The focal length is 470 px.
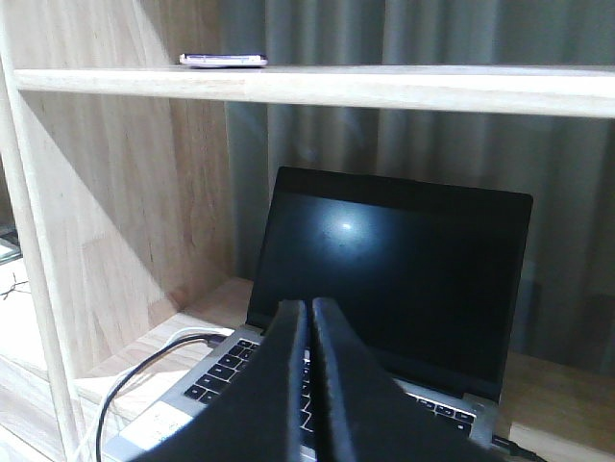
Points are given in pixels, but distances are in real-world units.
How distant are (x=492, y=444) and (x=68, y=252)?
461 millimetres

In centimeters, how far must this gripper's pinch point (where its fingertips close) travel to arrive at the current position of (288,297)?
49.8

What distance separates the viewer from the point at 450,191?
54.0 cm

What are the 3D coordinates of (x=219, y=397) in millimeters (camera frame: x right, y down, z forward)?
(-14, 28, 75)

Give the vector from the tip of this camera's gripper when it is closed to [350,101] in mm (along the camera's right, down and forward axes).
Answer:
(26, -100, 173)

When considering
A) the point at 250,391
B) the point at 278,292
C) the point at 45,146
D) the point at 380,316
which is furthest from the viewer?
the point at 278,292

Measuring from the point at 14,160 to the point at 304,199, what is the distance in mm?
319

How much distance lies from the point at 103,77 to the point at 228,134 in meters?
0.350

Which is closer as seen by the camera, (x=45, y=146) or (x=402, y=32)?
(x=45, y=146)

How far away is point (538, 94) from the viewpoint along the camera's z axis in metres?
0.249

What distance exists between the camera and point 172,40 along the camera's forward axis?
1.997 ft

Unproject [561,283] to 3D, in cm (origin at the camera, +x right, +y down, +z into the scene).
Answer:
(30.8, 8.3, 58.4)

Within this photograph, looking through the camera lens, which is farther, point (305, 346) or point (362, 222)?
point (362, 222)

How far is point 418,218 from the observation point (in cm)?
54.4

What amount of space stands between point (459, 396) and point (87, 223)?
0.437 meters

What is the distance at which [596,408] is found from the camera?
0.492 m

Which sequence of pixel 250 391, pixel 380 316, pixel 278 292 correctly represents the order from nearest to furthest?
pixel 250 391, pixel 380 316, pixel 278 292

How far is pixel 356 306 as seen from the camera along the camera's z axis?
56.9cm

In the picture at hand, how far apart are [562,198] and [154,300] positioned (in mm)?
526

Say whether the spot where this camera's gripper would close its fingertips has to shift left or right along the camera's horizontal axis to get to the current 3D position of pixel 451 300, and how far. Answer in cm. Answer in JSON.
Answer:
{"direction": "right", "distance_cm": 15.4}

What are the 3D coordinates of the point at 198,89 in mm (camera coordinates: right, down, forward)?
(-80, -92, 346)

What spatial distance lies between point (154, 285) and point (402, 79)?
0.470m

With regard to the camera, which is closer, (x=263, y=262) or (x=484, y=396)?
(x=484, y=396)

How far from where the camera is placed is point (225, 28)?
71.2cm

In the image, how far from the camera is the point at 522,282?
0.605 m

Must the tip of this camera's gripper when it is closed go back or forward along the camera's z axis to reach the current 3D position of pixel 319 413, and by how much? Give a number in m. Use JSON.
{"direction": "back", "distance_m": 0.031}

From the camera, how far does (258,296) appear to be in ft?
2.082
